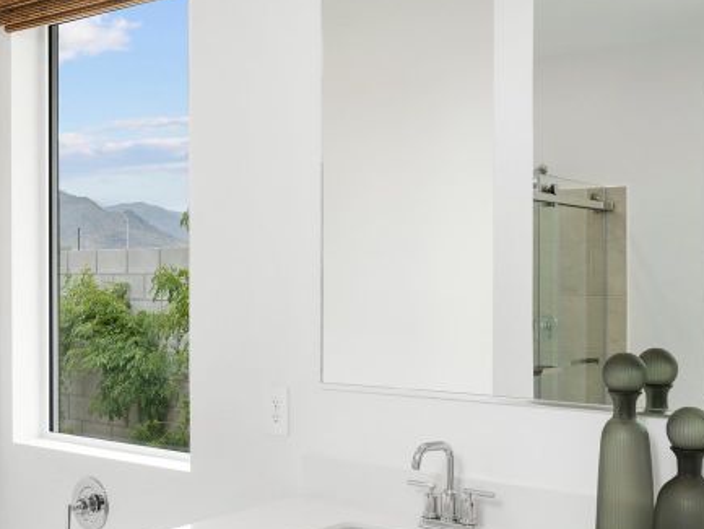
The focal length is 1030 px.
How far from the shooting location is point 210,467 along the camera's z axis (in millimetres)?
2589

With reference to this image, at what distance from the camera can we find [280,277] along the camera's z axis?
2458mm

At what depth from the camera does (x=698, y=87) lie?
73.3 inches

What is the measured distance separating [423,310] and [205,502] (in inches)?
32.8

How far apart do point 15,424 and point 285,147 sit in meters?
1.38

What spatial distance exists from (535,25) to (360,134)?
47 centimetres

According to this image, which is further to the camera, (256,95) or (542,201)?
(256,95)

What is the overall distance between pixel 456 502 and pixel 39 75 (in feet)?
6.66

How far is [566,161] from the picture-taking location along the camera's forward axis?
199 centimetres

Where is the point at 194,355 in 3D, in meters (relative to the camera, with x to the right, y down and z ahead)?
(-0.41, 0.24, 2.64)

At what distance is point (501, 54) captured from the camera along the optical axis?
209 centimetres

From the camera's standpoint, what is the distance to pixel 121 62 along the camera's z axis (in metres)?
3.17

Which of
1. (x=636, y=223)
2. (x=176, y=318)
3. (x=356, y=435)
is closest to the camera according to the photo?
(x=636, y=223)

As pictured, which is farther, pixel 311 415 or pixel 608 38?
pixel 311 415

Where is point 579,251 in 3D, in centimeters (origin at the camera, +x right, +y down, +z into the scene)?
(43, -2, 197)

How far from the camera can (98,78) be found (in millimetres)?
3217

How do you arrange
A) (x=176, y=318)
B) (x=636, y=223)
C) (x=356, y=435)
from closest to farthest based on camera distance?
(x=636, y=223)
(x=356, y=435)
(x=176, y=318)

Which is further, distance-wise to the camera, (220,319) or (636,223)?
(220,319)

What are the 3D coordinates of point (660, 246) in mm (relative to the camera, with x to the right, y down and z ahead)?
(563, -32, 1877)

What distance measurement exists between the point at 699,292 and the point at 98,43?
2.10 metres

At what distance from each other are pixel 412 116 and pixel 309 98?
0.91 ft

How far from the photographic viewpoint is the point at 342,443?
2.32m

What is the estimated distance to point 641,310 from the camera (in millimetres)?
1898
